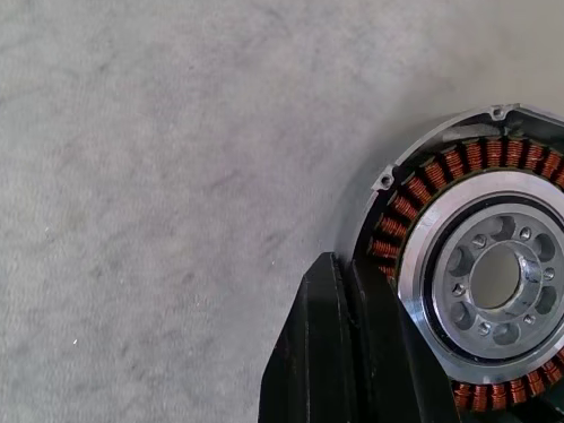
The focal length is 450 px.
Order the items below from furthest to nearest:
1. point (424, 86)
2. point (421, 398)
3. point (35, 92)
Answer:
point (424, 86)
point (35, 92)
point (421, 398)

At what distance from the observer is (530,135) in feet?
0.355

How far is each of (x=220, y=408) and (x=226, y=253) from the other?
4.0 centimetres

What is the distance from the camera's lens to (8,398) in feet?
0.335

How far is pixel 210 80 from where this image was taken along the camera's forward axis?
0.111 metres

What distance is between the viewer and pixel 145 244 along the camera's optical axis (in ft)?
0.358

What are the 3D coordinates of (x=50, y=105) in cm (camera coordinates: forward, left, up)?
(10.2, 5.3, 2.4)

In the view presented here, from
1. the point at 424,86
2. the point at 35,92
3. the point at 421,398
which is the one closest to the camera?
the point at 421,398

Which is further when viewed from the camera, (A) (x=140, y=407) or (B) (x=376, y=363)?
(A) (x=140, y=407)

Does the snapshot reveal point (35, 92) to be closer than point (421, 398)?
No

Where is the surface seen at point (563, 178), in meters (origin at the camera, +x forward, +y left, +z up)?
(0.106, -0.068, 0.008)

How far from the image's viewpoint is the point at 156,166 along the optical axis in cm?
10.9

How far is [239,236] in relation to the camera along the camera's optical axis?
4.53 inches

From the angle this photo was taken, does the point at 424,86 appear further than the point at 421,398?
Yes

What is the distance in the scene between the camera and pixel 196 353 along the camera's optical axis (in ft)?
0.373

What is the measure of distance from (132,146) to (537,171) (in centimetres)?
9.7

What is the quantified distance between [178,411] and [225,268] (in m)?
0.038

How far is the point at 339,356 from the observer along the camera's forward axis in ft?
0.218

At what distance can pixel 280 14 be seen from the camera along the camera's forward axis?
4.62 inches

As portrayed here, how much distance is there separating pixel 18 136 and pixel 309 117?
2.74 inches

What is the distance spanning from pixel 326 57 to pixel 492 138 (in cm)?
4.8

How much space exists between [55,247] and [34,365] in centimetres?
2.8

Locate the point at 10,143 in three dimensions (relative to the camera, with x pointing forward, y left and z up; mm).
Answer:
(101, 61, 15)
